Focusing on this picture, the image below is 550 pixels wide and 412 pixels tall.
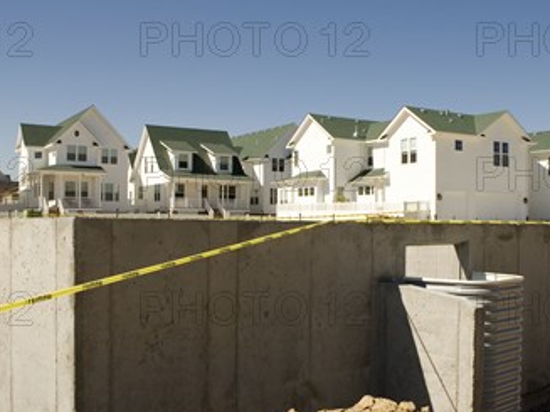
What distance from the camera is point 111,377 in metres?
7.11

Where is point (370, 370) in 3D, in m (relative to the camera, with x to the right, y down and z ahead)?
(1.52, 2.62, 9.66)

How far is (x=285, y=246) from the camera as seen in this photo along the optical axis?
28.4ft

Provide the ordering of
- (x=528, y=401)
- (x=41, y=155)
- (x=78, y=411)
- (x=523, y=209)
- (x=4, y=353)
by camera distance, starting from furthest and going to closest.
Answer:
(x=41, y=155) > (x=523, y=209) > (x=528, y=401) > (x=4, y=353) > (x=78, y=411)

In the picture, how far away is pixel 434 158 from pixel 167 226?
2892 centimetres

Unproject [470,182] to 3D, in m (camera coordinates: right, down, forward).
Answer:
(11.53, -1.39, 35.93)

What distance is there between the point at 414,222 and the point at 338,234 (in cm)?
192

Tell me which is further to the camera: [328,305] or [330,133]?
[330,133]

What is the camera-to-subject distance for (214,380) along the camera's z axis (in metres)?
7.87

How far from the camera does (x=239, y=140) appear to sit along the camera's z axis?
170 ft

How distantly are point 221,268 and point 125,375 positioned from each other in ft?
5.71

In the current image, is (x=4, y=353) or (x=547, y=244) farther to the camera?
(x=547, y=244)

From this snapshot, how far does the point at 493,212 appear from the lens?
3721 centimetres

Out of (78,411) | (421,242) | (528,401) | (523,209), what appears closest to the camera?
(78,411)

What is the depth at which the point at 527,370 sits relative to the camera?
45.4 feet

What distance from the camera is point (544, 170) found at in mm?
40986

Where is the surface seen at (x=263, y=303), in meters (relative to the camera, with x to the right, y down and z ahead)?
(-0.16, 1.33, 8.36)

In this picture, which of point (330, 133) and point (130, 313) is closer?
point (130, 313)

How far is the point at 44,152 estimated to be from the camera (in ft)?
149

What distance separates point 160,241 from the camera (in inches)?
299

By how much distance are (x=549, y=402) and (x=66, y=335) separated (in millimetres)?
12143

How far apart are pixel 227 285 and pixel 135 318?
1292mm

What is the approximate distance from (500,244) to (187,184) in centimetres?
3327
